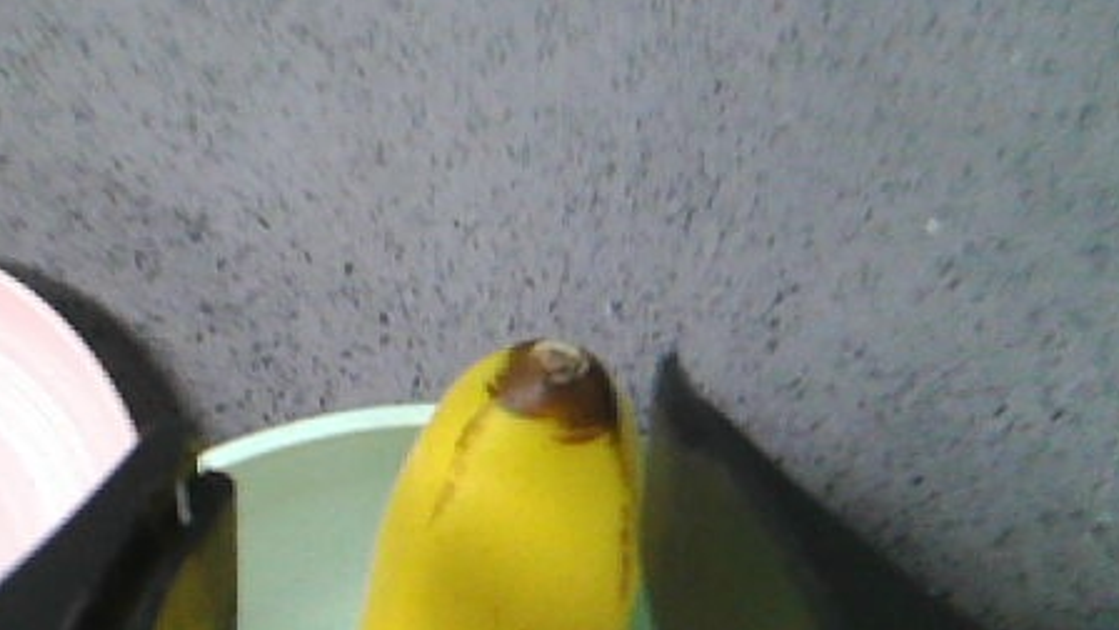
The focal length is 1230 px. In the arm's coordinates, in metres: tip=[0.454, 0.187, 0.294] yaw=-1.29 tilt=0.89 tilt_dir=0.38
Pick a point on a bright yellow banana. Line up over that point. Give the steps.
Bright yellow banana: at (505, 548)
Going straight down, the gripper lands at: (472, 569)
Gap right in the picture ~ 0.004 m
Gap up in the picture ~ 0.002 m
Picture right, in the arm's axes = (cos(yaw), sin(yaw)) = (cos(-1.29), sin(-1.29)) = (0.277, -0.961)
Picture up, in the arm's axes = (-sin(yaw), cos(yaw)) = (0.961, 0.277)
Move = gap right * picture right + gap up * picture up = 0.004 * (0.277, -0.961) + 0.002 * (0.961, 0.277) = (0.003, -0.003) m
Goal = tip + move = (0.454, 0.187) + (0.003, -0.003) = (0.457, 0.184) m
Distance to move = sqrt(0.003**2 + (-0.003)**2) = 0.004 m
Lined up before moving (within 0.02 m)? 0.004 < 0.02, so yes
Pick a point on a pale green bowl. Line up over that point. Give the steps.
Pale green bowl: at (310, 478)
Going straight down, the gripper lands at: (472, 569)
Gap right in the picture ~ -0.032 m
Gap up in the picture ~ 0.028 m
Picture right, in the arm's axes = (cos(yaw), sin(yaw)) = (cos(-1.29), sin(-1.29)) = (0.277, -0.961)
Picture up, in the arm's axes = (-sin(yaw), cos(yaw)) = (0.961, 0.277)
Move = gap right * picture right + gap up * picture up = -0.032 * (0.277, -0.961) + 0.028 * (0.961, 0.277) = (0.018, 0.039) m
Goal = tip + move = (0.454, 0.187) + (0.018, 0.039) = (0.472, 0.226) m
Distance to move = sqrt(0.018**2 + 0.039**2) = 0.043 m
Lined up before moving (within 0.02 m)? 0.043 >= 0.02, so no
